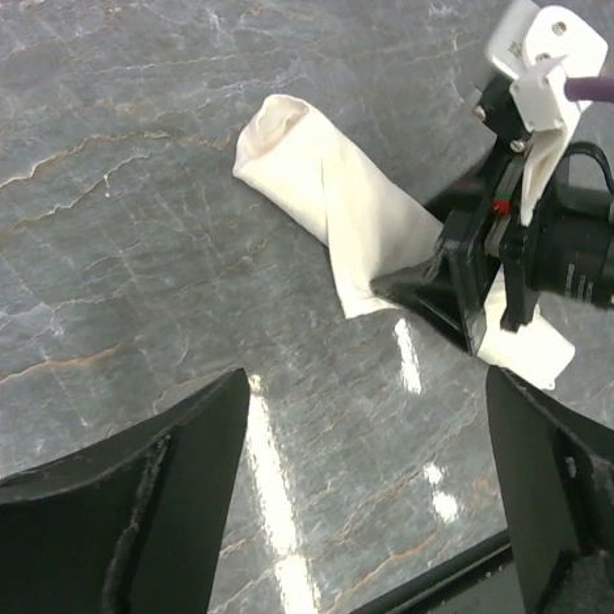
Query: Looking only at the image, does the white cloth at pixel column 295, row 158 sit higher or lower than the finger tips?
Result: higher
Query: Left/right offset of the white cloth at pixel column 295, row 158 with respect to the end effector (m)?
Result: 0.04 meters to the left
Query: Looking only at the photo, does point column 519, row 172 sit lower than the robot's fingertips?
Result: no
